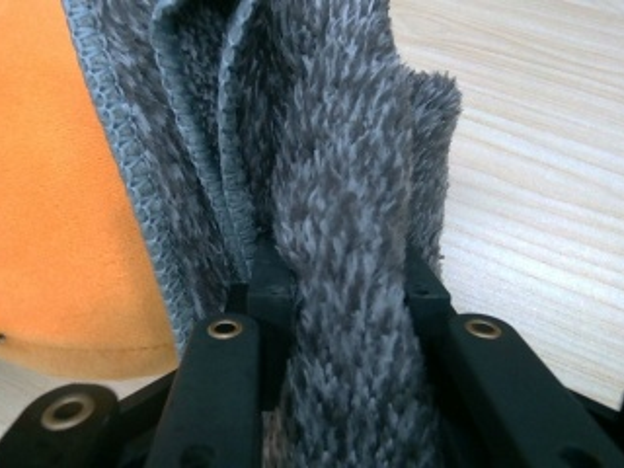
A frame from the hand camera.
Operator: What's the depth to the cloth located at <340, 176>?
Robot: 3.0 in.
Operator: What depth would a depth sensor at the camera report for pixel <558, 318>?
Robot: 6.8 in.
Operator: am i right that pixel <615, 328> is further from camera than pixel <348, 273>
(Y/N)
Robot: Y.
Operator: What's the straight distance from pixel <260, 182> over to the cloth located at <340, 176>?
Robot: 0.9 in.
